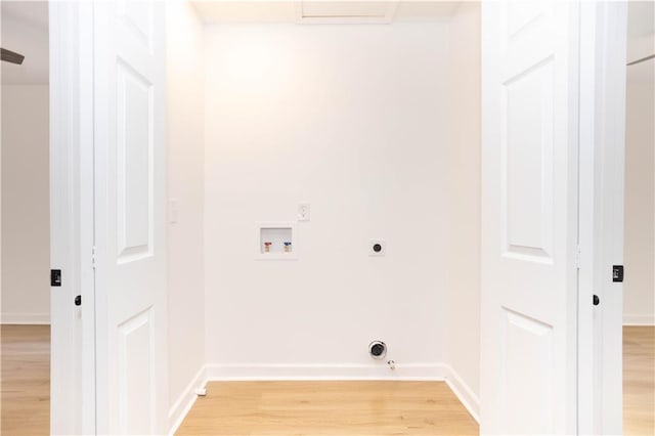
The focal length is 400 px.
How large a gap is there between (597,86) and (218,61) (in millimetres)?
2363

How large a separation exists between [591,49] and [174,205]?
2.00 metres

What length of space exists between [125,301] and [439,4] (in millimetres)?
2521

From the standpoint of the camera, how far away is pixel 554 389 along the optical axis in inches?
50.5

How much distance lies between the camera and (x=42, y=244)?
452cm

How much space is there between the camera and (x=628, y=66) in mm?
1252

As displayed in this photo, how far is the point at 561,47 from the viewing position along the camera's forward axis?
48.7 inches

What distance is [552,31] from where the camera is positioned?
1275 mm

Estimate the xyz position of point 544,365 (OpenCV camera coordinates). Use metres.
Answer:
(0.71, 0.48, 1.32)

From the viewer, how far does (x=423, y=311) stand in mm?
2848

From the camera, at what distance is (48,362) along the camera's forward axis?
10.6ft

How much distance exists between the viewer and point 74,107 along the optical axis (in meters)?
1.20

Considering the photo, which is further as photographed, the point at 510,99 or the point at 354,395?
the point at 354,395

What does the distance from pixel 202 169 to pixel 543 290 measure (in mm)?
2219

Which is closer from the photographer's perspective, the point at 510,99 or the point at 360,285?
the point at 510,99

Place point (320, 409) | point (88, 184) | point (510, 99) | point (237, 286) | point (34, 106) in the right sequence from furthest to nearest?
point (34, 106)
point (237, 286)
point (320, 409)
point (510, 99)
point (88, 184)

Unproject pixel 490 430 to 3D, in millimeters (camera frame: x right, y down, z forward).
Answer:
(652, 848, 1610)

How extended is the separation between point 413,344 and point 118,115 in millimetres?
2352

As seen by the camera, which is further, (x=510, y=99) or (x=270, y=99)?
(x=270, y=99)

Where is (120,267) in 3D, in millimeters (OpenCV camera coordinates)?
(-664, 159, 1292)

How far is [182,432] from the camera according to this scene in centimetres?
217

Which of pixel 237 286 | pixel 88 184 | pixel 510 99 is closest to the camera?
pixel 88 184

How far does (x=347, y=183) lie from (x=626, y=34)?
1.84 meters
